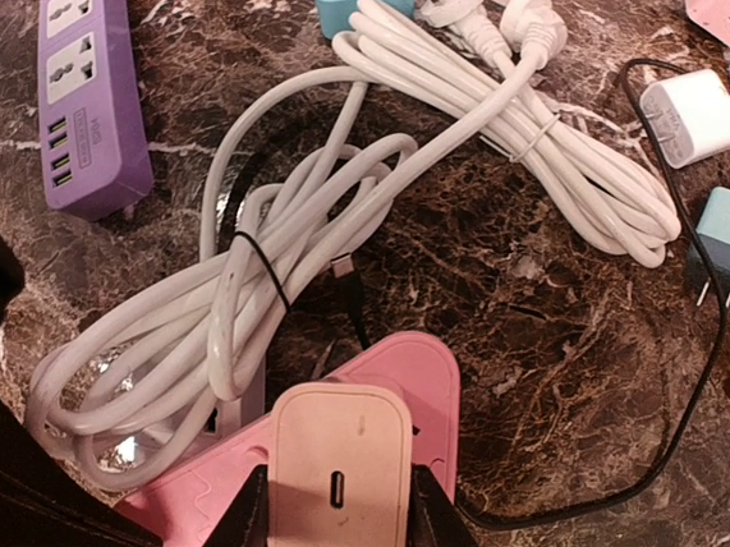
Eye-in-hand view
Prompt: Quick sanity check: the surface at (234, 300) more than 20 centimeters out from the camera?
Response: No

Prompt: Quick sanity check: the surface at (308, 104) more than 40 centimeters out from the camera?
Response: No

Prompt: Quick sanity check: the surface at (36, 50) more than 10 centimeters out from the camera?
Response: Yes

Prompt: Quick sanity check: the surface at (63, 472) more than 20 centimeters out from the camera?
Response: No

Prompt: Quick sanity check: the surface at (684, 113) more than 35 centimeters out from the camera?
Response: No

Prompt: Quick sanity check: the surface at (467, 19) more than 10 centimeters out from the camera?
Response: Yes

